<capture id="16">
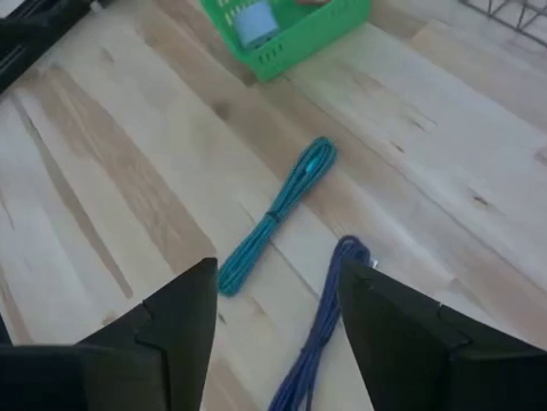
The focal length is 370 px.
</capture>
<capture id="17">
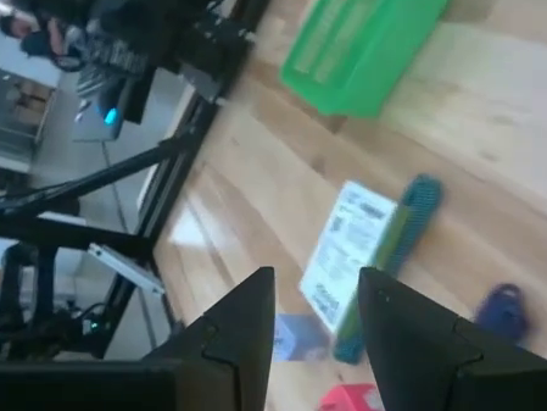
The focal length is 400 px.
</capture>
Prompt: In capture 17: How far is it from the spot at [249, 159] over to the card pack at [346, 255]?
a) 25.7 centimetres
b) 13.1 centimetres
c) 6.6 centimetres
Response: a)

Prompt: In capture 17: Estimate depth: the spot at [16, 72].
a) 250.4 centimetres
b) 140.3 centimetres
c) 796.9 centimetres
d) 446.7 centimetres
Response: d)

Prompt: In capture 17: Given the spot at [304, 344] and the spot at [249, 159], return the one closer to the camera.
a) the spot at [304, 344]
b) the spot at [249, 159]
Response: a)

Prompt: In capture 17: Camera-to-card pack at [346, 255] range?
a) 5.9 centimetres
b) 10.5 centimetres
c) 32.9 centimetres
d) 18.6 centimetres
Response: c)

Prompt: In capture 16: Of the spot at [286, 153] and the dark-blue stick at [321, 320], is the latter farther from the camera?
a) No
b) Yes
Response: a)

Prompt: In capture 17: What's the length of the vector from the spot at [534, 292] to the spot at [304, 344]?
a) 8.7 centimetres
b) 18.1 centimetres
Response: b)

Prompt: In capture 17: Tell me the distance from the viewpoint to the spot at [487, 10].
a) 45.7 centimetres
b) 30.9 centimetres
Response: b)

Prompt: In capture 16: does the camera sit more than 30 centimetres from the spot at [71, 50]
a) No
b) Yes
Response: b)

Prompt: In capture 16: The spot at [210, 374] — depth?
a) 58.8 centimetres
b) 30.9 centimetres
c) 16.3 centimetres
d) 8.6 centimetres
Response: b)

